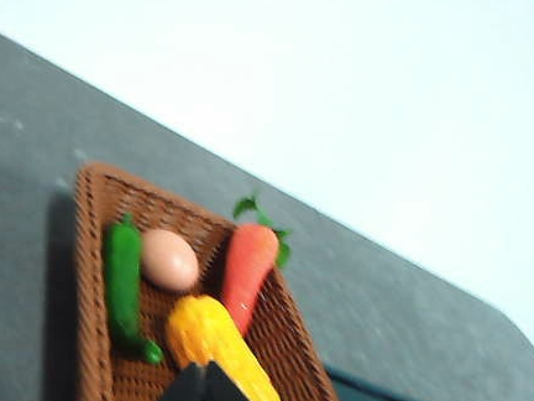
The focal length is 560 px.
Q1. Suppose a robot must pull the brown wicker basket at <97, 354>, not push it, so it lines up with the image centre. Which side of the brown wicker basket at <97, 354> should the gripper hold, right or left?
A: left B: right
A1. B

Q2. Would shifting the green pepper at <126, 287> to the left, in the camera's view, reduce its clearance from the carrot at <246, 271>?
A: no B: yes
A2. A

